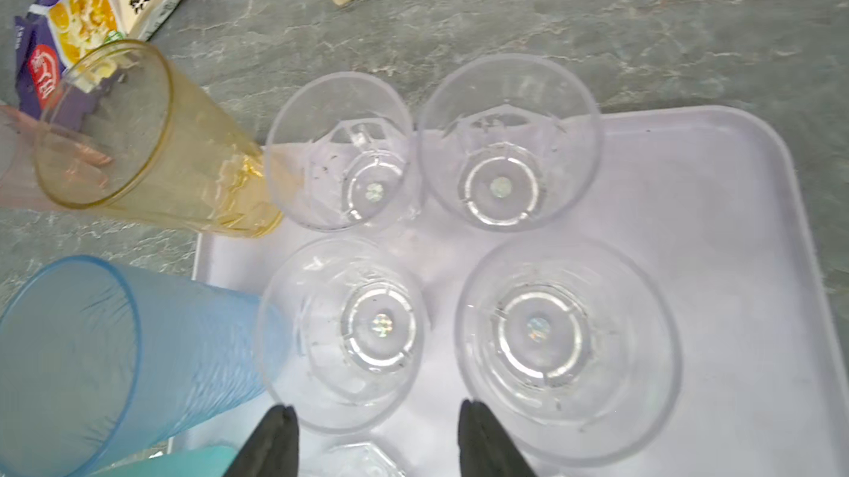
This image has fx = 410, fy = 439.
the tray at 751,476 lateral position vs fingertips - Right: 189 mm.
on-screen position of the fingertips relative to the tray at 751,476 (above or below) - Above.
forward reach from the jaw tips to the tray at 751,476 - 57 mm.
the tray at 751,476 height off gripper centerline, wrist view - Down: 122 mm.
